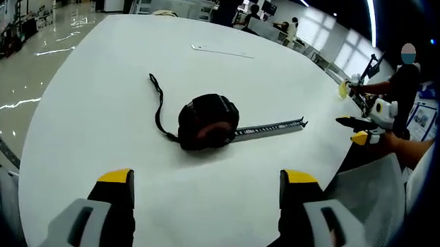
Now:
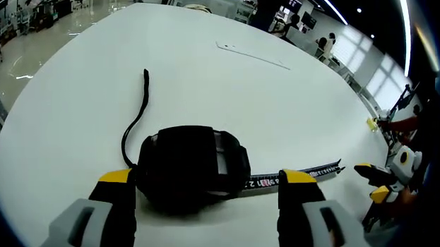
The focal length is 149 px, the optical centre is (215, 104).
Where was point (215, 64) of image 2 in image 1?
[195, 63]
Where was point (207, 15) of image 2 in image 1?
[176, 20]
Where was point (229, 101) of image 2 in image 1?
[213, 87]
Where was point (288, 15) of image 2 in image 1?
[248, 6]
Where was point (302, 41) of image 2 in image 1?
[264, 29]
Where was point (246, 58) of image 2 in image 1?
[217, 55]
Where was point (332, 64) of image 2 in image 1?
[296, 46]
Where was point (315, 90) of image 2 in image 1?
[277, 71]
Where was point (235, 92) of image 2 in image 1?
[215, 81]
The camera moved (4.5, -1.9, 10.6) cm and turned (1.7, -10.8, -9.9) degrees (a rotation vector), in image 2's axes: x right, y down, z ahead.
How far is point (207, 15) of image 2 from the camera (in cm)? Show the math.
Match in image 1: (176, 20)
Lens distortion: too large to triangulate
Depth by eye ≈ 75.5 cm
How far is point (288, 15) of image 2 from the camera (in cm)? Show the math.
Match in image 1: (248, 6)
Lens distortion: too large to triangulate
Depth by eye ≈ 284.6 cm
